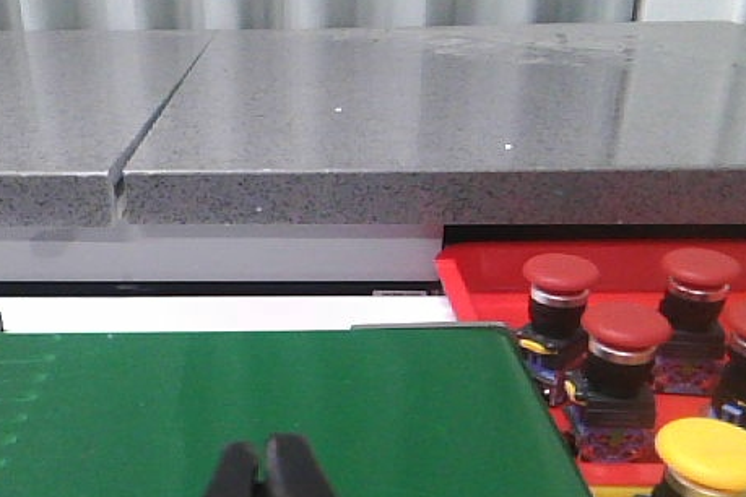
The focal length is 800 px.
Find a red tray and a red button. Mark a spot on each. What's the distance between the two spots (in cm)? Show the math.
Red tray: pixel (485, 286), depth ≈ 56.1 cm
Red button: pixel (558, 273), depth ≈ 41.7 cm
Gap across the image ≈ 0.8 cm
Depth gap = 56.1 − 41.7 = 14.4 cm
Distance = √(gap across the image² + depth gap²) = √(0.8² + 14.4²) = 14.4 cm
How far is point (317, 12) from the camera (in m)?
1.033
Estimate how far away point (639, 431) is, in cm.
38.0
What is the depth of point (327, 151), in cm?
56.0
